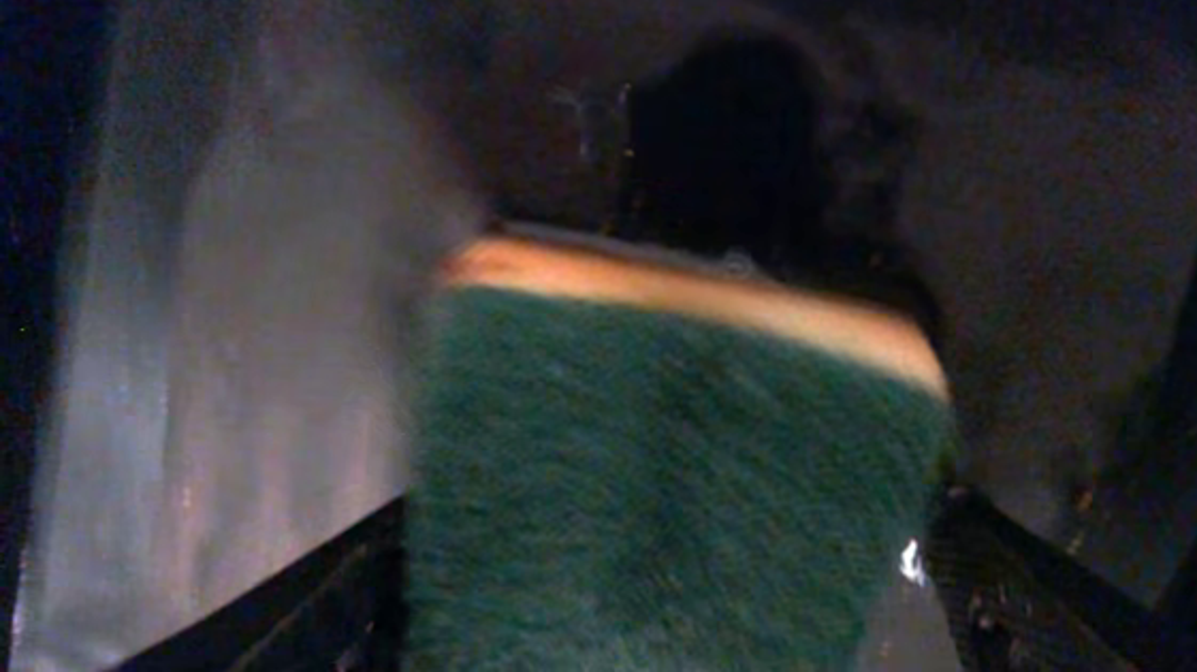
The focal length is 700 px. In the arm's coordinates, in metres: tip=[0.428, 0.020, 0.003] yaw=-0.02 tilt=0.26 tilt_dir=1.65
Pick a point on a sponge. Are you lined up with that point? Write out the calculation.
Sponge: pixel (673, 461)
Spot straight below the gripper: (681, 534)
Gap right in the picture: about 0.000 m
Gap up in the picture: about 0.016 m
Picture right, in the arm's axes = (cos(yaw), sin(yaw)) = (cos(-0.02), sin(-0.02)) = (1.000, -0.020)
Picture up, in the arm's axes = (-sin(yaw), cos(yaw)) = (0.020, 1.000)
Move = gap right * picture right + gap up * picture up = 0.000 * (1.000, -0.020) + 0.016 * (0.020, 1.000) = (0.000, 0.016) m
New position = tip + move = (0.428, 0.020) + (0.000, 0.016) = (0.428, 0.036) m
Length of the move = sqrt(0.000^2 + 0.016^2) = 0.016 m
Lined up (within 0.02 m)? 0.016 < 0.02, so yes
